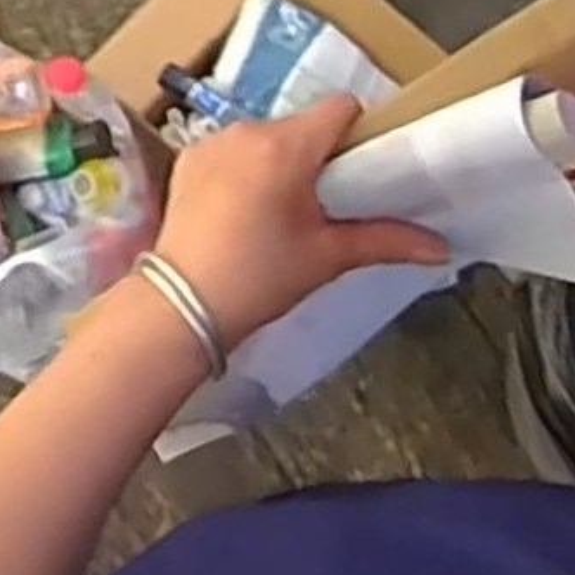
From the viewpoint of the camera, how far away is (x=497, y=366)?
1.379m

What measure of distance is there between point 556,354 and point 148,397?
1.365 feet

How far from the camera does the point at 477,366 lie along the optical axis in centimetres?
138.1

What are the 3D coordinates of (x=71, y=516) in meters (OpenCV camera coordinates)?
(-0.082, 0.087, 0.465)

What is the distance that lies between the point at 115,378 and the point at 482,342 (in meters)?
0.950

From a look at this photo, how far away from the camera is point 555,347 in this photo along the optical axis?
2.693 feet

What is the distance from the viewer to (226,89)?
1313 millimetres

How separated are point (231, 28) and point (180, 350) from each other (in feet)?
2.928

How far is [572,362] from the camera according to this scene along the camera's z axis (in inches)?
32.16

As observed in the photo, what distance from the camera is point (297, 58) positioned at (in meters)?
1.282

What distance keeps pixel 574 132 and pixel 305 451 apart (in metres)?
0.986

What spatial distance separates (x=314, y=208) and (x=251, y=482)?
3.224 feet

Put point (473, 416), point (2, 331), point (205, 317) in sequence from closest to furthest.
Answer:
point (205, 317) → point (2, 331) → point (473, 416)

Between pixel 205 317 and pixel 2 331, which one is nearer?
pixel 205 317

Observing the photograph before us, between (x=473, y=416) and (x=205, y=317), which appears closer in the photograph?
(x=205, y=317)

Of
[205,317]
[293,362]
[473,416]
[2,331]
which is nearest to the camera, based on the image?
[205,317]

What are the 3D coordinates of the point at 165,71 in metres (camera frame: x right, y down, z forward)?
(-0.133, -0.235, 1.296)

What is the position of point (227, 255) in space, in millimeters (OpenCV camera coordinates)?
(-24, -13, 488)

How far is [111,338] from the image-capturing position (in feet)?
1.575

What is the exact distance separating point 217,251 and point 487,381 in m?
0.941

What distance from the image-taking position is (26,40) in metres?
1.497

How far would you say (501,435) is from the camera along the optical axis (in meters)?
1.389

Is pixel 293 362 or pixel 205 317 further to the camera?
pixel 293 362
